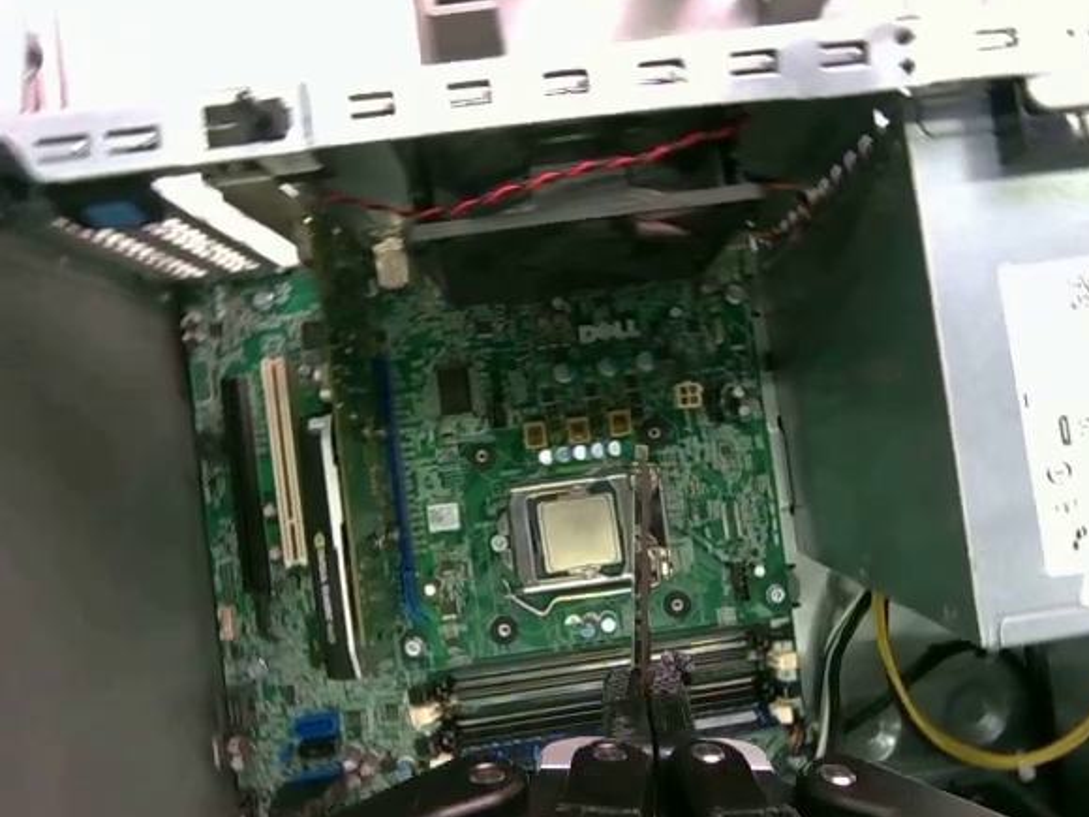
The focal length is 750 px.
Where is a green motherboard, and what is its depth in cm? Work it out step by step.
Position in the image: (474, 432)
Edges: (207, 523), (773, 467)
Size in pixels = sqrt((773 - 207)^2 + (523 - 467)^2) = 569 px
Physical size ≈ 24.5 cm
Distance = focal length * physical size / size in pixels = 750 * 24.5 / 569 = 32.3 cm
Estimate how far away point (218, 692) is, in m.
0.31
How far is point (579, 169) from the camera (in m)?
0.18
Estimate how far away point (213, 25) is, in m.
0.34
